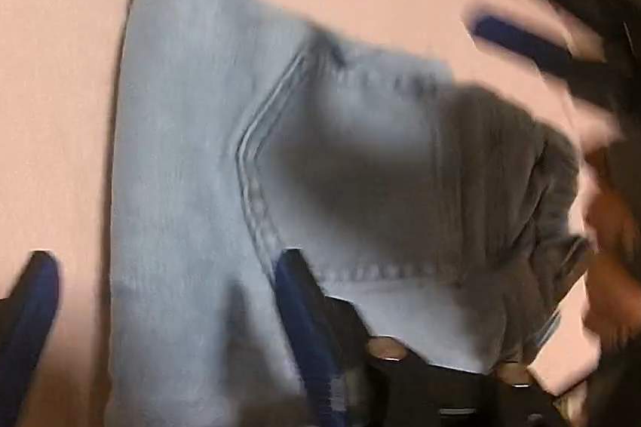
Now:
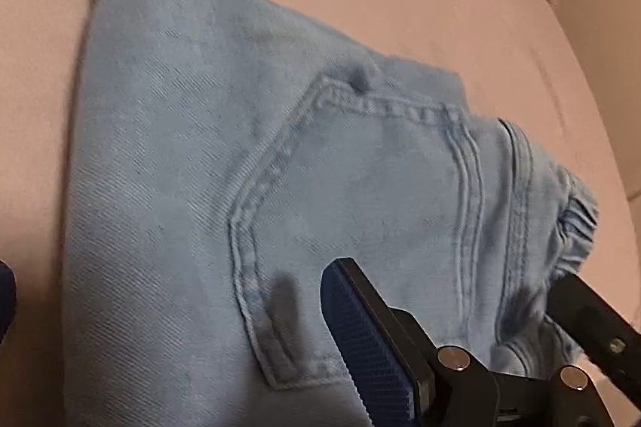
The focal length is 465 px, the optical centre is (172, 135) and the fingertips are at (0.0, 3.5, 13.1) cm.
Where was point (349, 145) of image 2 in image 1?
[333, 103]
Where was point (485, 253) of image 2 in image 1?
[467, 190]
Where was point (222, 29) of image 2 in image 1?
[227, 15]
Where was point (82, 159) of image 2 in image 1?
[122, 122]
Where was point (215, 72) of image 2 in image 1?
[222, 49]
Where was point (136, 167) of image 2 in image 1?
[163, 123]
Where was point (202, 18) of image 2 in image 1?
[212, 9]
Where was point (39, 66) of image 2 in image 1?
[86, 59]
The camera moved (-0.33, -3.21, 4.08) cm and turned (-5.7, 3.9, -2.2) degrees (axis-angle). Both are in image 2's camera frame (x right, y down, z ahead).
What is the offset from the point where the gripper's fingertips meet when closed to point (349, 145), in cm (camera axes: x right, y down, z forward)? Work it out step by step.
In image 1: (333, 103)
Lens distortion: small
Corrected for the turn = (333, 103) rotated by (5.7, -3.9, 2.2) degrees = (302, 63)
Shift in y = 63 - 145 = -82 px
Pixels from centre = 63 - 135 = -72 px
Depth = (focal length * move down - pixels from centre * move ahead) / shift = (465 * (-3.21) - (-72) * 4.08) / (-82) = (-1492.65 - (-293.76)) / (-82) = -1198.89 / (-82) = 14.6 cm
Right of the camera ≈ 5.9 cm
Down from the camera ≈ 0.3 cm
Offset = (right, down, depth) - fingertips = (5.9, 0.3, 14.6) - (0.0, 3.5, 13.1) = (5.9, -3.2, 1.5) cm
Between the fingers? no
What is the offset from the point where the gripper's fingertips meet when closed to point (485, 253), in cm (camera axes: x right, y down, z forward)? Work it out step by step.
In image 1: (467, 190)
Lens distortion: too large to triangulate
Depth by eye ≈ 14.8 cm
Right of the camera ≈ 12.3 cm
Down from the camera ≈ 4.6 cm
Offset = (right, down, depth) - fingertips = (12.3, 4.6, 14.8) - (0.0, 3.5, 13.1) = (12.3, 1.1, 1.7) cm
Between the fingers? no
